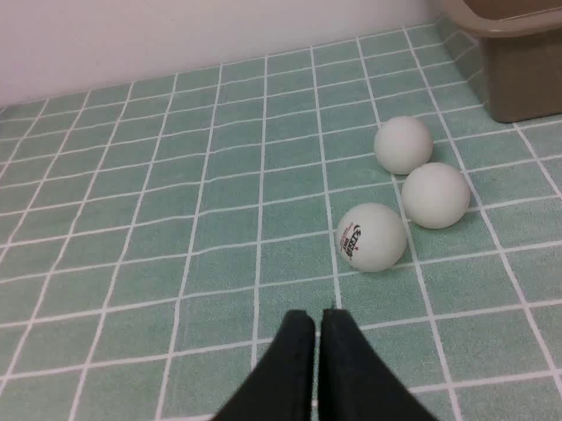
what depth is the printed ball seen at (370, 237) at
(A) 6 centimeters (B) 14 centimeters (C) 62 centimeters (D) 29 centimeters
Answer:
D
What's the range from the camera to the spot at pixel (438, 332)?
(A) 27 centimeters (B) 13 centimeters
Answer:
A
Please identify which of the spot at pixel (325, 300) and the spot at pixel (200, 20) is nearest the camera.
(A) the spot at pixel (325, 300) (B) the spot at pixel (200, 20)
Answer:
A
what depth is the spot at pixel (250, 291) at
(A) 31 centimeters (B) 61 centimeters
Answer:
A
Is it the spot at pixel (462, 306) or the spot at pixel (490, 110) that's farther from the camera?
(A) the spot at pixel (462, 306) (B) the spot at pixel (490, 110)
Answer:
B
